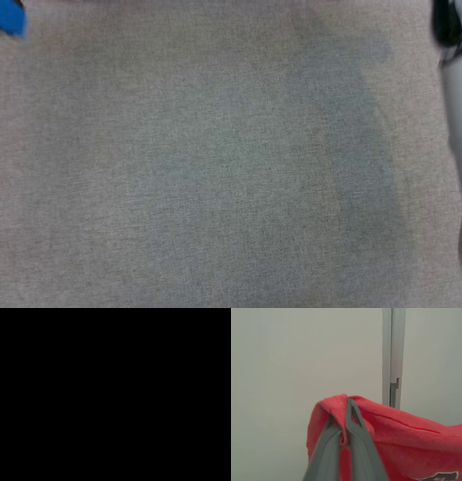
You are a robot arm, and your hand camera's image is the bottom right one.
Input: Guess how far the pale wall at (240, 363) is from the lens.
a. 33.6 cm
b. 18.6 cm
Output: a
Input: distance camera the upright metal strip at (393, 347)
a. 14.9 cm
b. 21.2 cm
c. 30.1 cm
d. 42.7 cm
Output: d
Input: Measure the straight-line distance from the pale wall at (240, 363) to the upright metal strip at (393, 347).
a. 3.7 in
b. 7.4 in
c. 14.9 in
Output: c
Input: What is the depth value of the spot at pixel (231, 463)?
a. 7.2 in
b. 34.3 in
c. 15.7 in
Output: c
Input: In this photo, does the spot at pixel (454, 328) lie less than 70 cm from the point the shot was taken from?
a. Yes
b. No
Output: a
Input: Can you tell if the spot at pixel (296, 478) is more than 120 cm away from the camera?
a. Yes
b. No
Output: b
